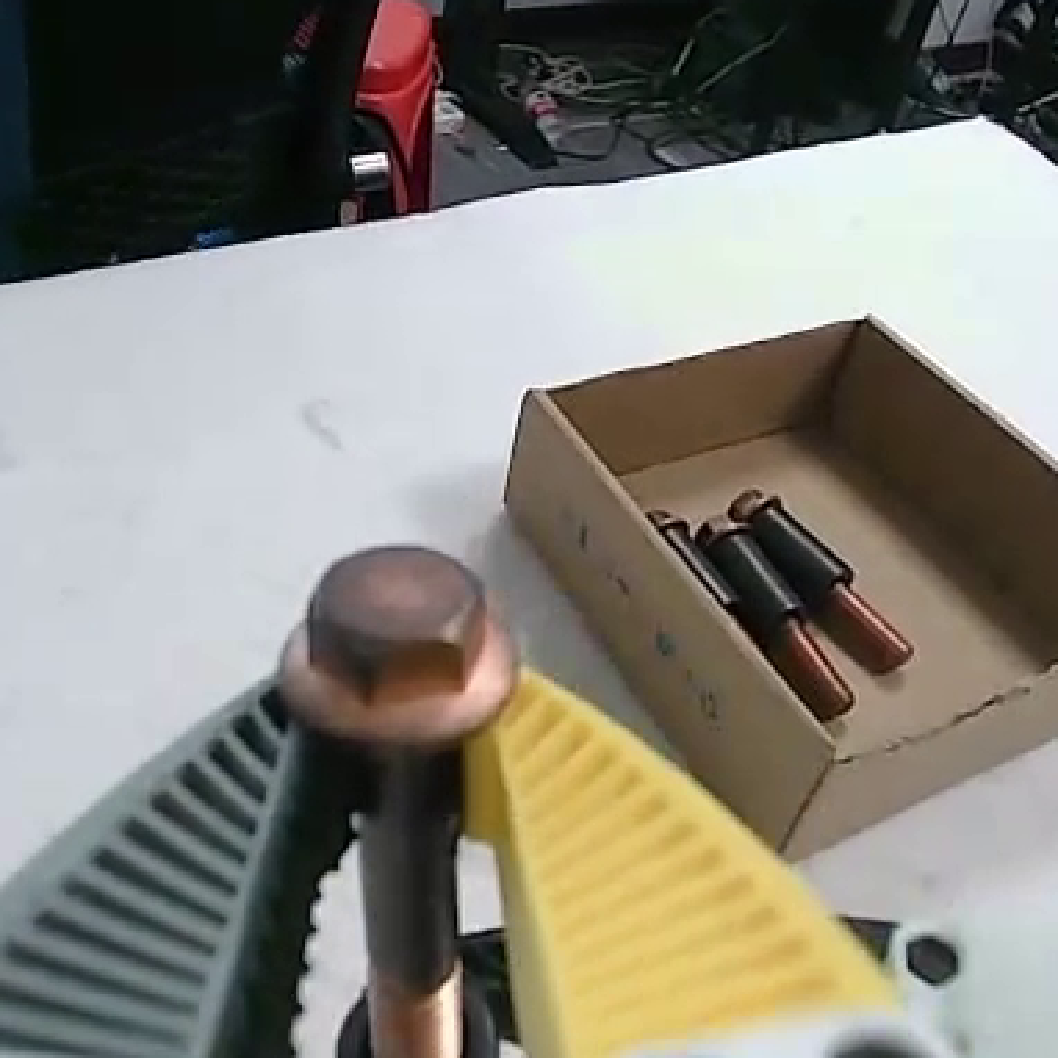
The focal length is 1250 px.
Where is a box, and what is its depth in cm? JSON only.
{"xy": [660, 588], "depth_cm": 35.0}
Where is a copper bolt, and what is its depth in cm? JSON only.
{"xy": [402, 807], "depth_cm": 11.7}
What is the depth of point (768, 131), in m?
2.56
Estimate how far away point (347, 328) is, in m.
0.51
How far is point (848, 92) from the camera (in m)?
2.52
